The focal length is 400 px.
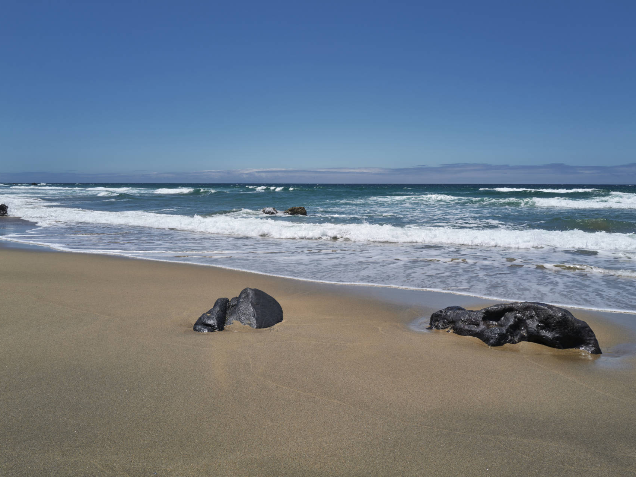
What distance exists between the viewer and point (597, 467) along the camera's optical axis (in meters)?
1.72

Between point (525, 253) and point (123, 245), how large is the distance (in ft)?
28.1

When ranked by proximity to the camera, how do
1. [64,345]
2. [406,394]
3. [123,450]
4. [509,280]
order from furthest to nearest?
[509,280] > [64,345] > [406,394] > [123,450]

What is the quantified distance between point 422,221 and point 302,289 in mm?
10328

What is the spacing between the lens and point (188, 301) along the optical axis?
439cm

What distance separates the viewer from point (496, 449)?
1.83m

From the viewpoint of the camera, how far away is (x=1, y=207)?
16.9 metres

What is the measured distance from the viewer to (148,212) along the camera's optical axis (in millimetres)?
19063

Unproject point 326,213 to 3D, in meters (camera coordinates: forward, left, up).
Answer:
(19.45, -0.40, 1.22)

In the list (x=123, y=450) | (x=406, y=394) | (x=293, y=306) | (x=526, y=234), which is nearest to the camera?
(x=123, y=450)

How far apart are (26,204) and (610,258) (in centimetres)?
2589

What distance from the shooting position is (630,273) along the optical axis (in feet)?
19.4

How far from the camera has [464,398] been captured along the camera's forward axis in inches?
90.3

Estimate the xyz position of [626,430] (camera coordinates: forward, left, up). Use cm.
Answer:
(200, -157, -98)

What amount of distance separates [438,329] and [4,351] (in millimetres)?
3330

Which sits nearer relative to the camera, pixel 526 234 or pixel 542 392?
pixel 542 392

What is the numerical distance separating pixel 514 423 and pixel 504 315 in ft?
4.76

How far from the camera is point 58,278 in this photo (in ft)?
17.4

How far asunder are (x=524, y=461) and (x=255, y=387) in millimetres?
1429

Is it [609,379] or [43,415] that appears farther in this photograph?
[609,379]

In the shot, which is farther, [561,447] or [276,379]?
[276,379]

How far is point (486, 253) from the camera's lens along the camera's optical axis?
8045 millimetres

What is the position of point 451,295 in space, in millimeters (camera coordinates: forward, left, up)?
(4899, -1652, -709)
